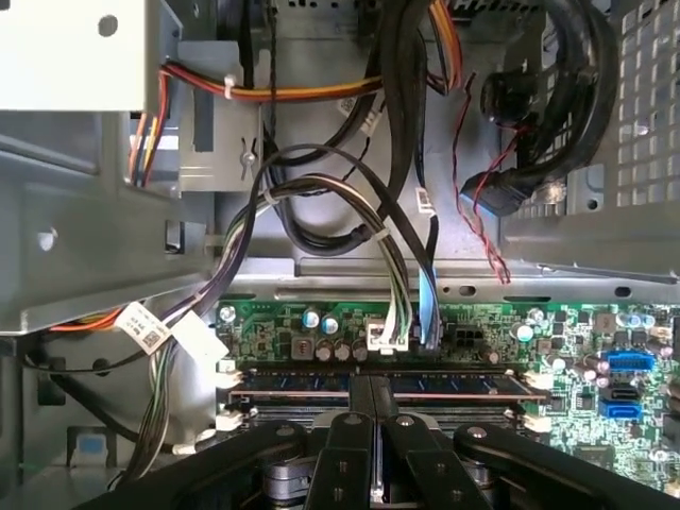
<question>I need to know if the spot at pixel (x=167, y=182) is closer than 0.4 meters to the camera.</question>
<answer>Yes.</answer>
<question>Check whether the distance from the camera to the ram at (x=458, y=380) is below 0.4 meters.</question>
<answer>Yes.</answer>
<question>How far would I have to move to get from the ram at (x=458, y=380) to the spot at pixel (x=21, y=363) in a straight line? [m]</question>
<answer>0.225 meters.</answer>
<question>How far away does the spot at pixel (x=414, y=475) sit from the point where this was shot? [m]</question>
<answer>0.085 meters.</answer>
<question>Determine whether the spot at pixel (x=21, y=363) is located at a distance greater than 0.16 meters from the camera.</question>
<answer>Yes.</answer>
